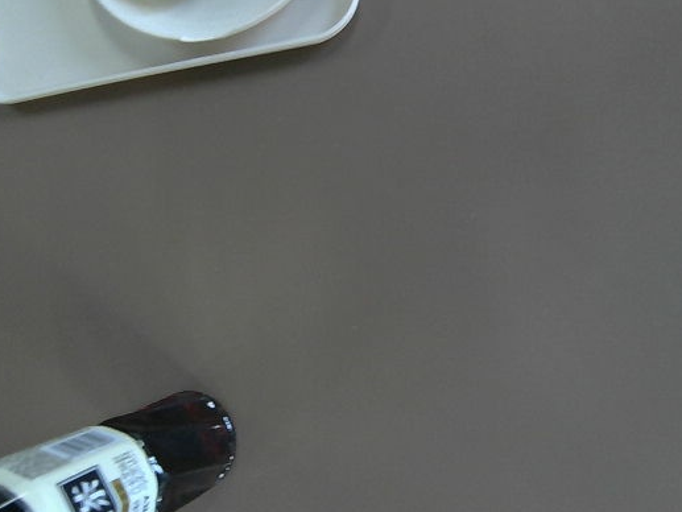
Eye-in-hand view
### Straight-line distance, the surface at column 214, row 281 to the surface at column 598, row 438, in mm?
253 millimeters.

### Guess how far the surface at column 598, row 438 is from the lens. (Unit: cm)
35.1 centimeters.

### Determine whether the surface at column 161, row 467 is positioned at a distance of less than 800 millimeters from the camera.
Yes.

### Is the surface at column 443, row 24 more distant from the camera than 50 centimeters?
No.

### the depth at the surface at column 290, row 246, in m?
0.399 meters.

